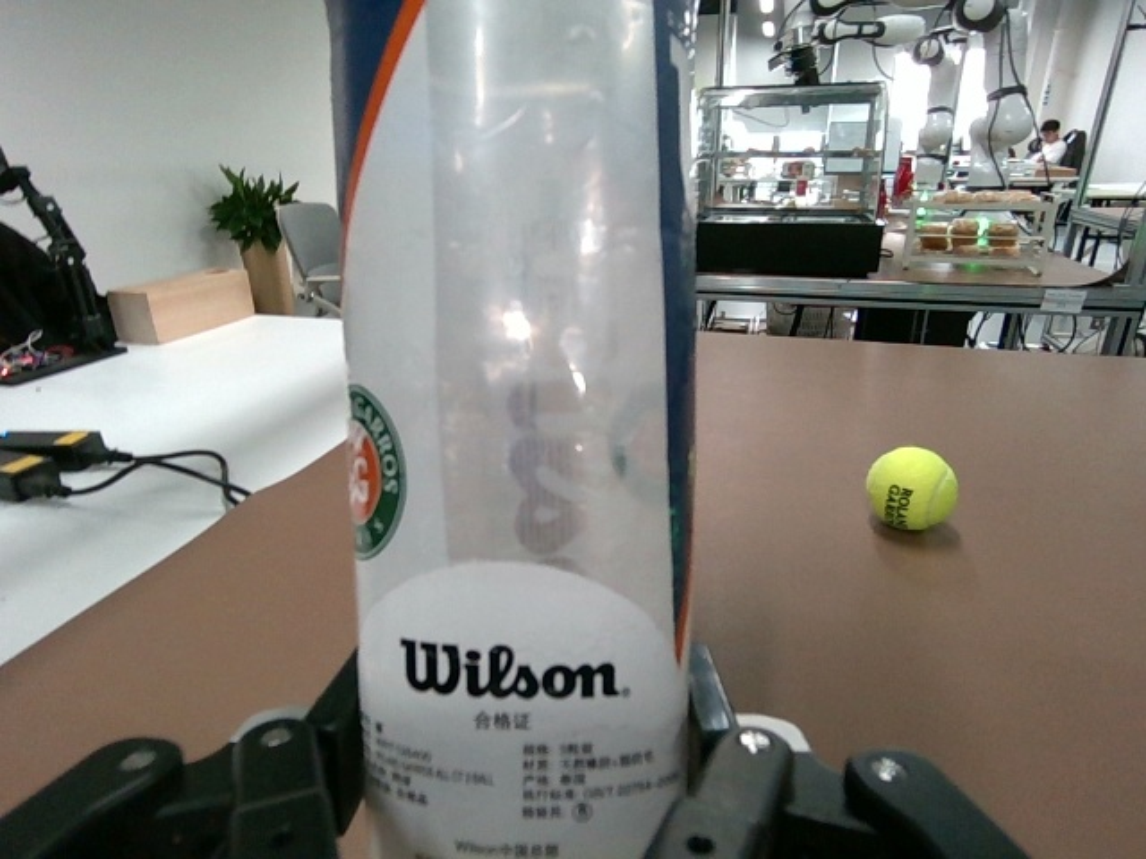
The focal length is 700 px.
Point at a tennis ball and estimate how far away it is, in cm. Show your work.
Location: (914, 487)
Opposite edges: (912, 448), (912, 530)
Apparent span = 530 − 448 = 82 px
True span ≈ 6.6 cm
Distance = focal length × true span / apparent span = 700 × 6.6 / 82 = 56.3 cm
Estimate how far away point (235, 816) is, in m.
0.088
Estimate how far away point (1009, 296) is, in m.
1.605
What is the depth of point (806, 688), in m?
0.406
